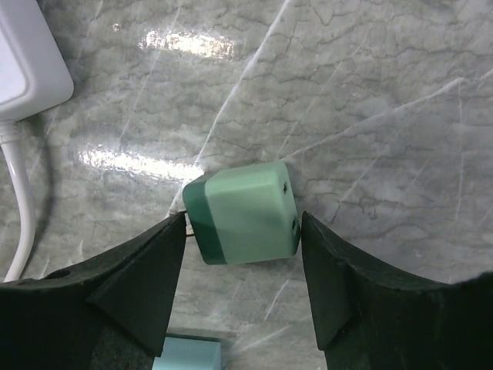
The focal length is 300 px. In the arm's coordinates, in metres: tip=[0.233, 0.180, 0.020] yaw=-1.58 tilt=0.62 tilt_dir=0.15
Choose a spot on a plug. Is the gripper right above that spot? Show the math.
Plug: at (248, 214)
Where the gripper would land: (241, 220)
Offset right in the image ≈ 0.006 m
Offset up in the image ≈ 0.010 m
Image right, in the arm's axes = (cos(yaw), sin(yaw)) = (cos(-1.58), sin(-1.58)) = (-0.009, -1.000)
Image up, in the arm's axes = (-sin(yaw), cos(yaw)) = (1.000, -0.009)
Move = offset right × image right + offset up × image up = 0.006 × (-0.009, -1.000) + 0.010 × (1.000, -0.009) = (0.010, -0.006) m
Goal = tip + move = (0.233, 0.180) + (0.010, -0.006) = (0.243, 0.174) m
Length of the move = √(0.010² + (-0.006)²) = 0.012 m
Lined up (within 0.02 m)? 0.012 < 0.02, so yes
